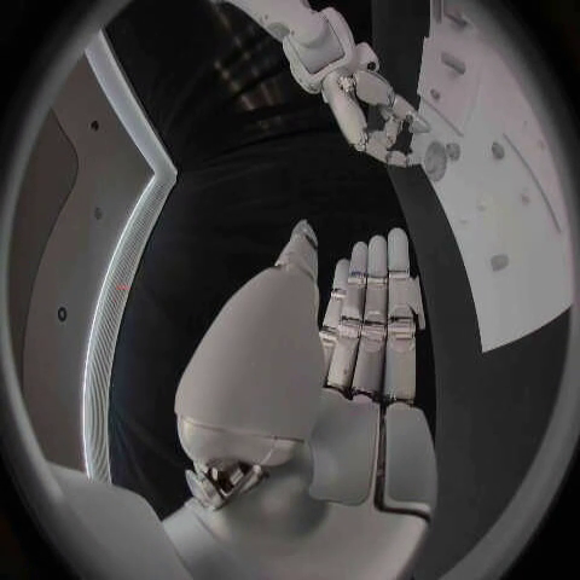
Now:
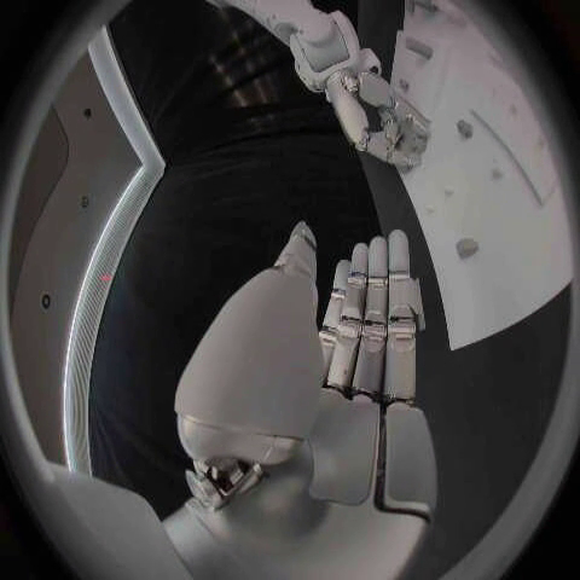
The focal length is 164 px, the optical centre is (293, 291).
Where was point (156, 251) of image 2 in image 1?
[171, 259]
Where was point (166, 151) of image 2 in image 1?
[176, 159]
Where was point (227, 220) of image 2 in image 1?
[240, 226]
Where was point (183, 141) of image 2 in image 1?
[193, 149]
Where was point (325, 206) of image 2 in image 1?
[339, 207]
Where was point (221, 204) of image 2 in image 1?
[234, 210]
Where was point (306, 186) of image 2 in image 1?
[318, 188]
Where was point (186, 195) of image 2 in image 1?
[199, 202]
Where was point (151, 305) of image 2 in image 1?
[167, 312]
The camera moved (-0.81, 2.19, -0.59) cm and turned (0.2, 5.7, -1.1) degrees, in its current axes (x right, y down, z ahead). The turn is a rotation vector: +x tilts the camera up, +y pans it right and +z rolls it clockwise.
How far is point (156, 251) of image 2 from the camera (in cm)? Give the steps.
Match in image 1: (171, 259)
Lens distortion: too large to triangulate
Depth by eye ≈ 82.6 cm
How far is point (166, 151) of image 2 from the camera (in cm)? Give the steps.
Match in image 1: (176, 159)
Lens distortion: too large to triangulate
Depth by eye ≈ 112.0 cm
